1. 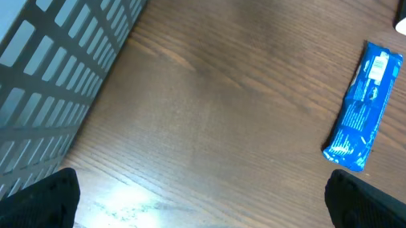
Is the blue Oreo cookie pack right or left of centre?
Right.
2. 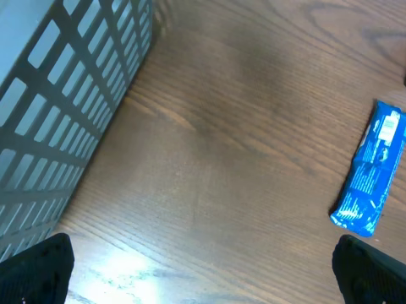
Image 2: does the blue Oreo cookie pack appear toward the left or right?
Right.
